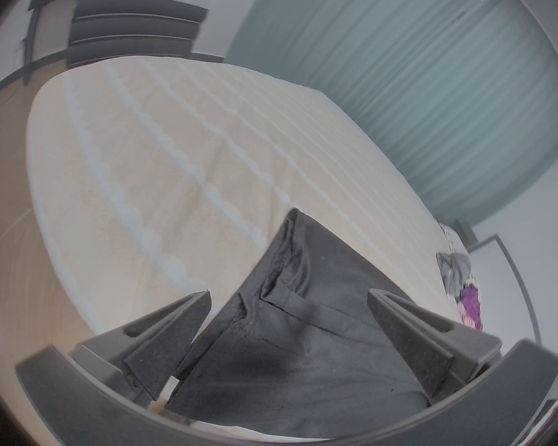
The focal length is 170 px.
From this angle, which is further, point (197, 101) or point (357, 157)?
point (357, 157)

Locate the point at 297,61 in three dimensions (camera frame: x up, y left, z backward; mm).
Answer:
(1496, -151, -1190)

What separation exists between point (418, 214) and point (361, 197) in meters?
0.618

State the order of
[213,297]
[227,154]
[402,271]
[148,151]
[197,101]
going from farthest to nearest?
1. [402,271]
2. [197,101]
3. [227,154]
4. [148,151]
5. [213,297]

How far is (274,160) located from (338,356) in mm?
268

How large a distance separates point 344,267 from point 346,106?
156.5 centimetres

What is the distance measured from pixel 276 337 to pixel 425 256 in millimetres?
607

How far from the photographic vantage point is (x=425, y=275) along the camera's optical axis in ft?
1.288

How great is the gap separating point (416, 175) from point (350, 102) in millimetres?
900

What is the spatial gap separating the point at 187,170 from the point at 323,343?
8.71 inches

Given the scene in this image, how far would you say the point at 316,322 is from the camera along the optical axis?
149 millimetres

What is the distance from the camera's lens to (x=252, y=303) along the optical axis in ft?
0.447

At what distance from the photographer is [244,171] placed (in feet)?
0.695

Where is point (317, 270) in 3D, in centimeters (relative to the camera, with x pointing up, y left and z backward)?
(-5.3, -4.2, -18.4)

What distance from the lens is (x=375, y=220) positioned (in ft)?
1.171

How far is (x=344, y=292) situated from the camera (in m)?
0.188

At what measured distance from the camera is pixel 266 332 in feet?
0.414

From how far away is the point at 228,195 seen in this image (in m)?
0.182

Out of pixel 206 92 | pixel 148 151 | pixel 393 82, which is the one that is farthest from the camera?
pixel 393 82

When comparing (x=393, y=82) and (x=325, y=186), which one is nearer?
(x=325, y=186)

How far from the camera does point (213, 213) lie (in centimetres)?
16.2

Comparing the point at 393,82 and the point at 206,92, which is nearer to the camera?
the point at 206,92

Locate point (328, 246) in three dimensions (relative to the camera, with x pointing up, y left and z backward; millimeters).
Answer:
(-31, -62, -211)
